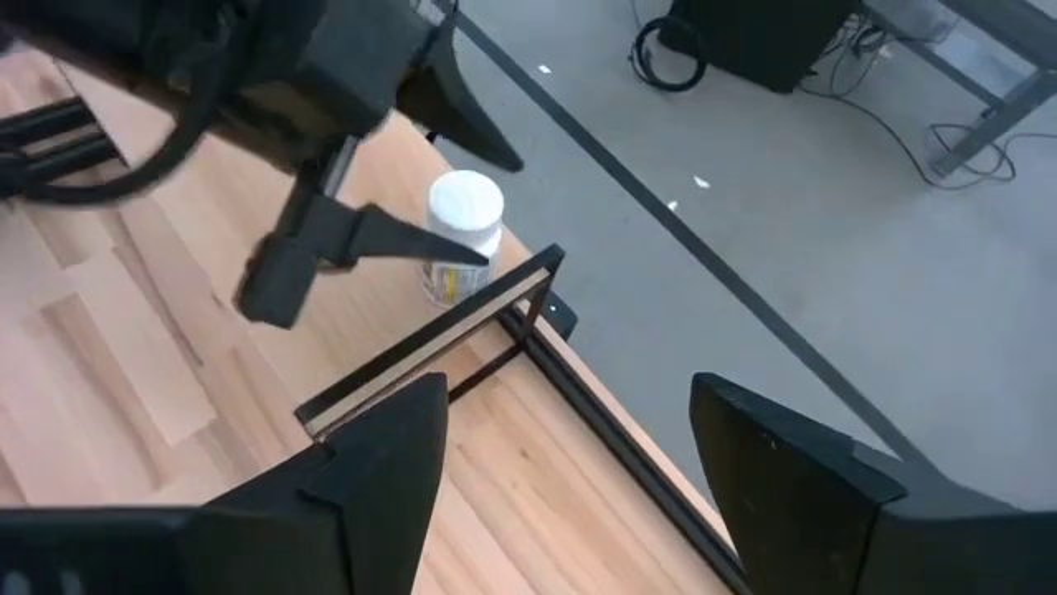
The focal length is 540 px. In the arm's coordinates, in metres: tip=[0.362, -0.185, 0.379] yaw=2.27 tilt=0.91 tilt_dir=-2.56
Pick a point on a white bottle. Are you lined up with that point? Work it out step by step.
White bottle: at (464, 217)
Spot straight below the gripper: (463, 563)
Gap right in the picture ≈ -0.024 m
Gap up in the picture ≈ 0.156 m
Picture right, in the arm's axes = (cos(yaw), sin(yaw)) = (cos(2.27), sin(2.27)) = (-0.644, 0.765)
Picture up, in the arm's axes = (-sin(yaw), cos(yaw)) = (-0.765, -0.644)
Move = gap right * picture right + gap up * picture up = -0.024 * (-0.644, 0.765) + 0.156 * (-0.765, -0.644) = (-0.104, -0.119) m
Target = tip + move = (0.362, -0.185) + (-0.104, -0.119) = (0.258, -0.304) m
Distance to move = sqrt((-0.104)^2 + (-0.119)^2) = 0.158 m
Lined up (within 0.02 m)? 0.158 >= 0.02, so no
